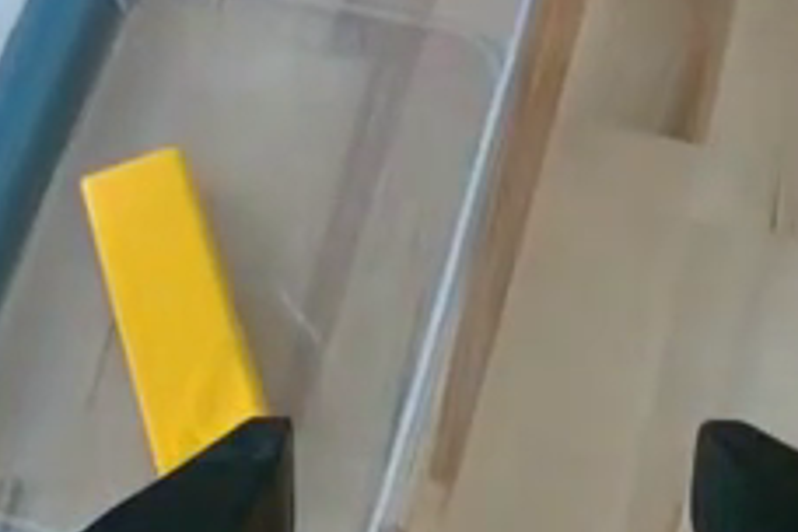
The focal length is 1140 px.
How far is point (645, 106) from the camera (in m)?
0.33
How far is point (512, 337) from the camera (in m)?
0.31
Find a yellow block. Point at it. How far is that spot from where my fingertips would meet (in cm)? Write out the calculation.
Where the fingertips would meet: pixel (515, 477), depth ≈ 11.0 cm
Yellow block: pixel (180, 327), depth ≈ 29.7 cm
Forward = object depth − fingertip depth = 29.7 − 11.0 = 18.7 cm
Right of the fingertips ≈ -7.0 cm
Down from the fingertips ≈ -0.7 cm
Distance = √(forward² + right² + down²) = √(18.7² + (-7.0)² + (-0.7)²) = 20.0 cm
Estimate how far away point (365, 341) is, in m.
0.31
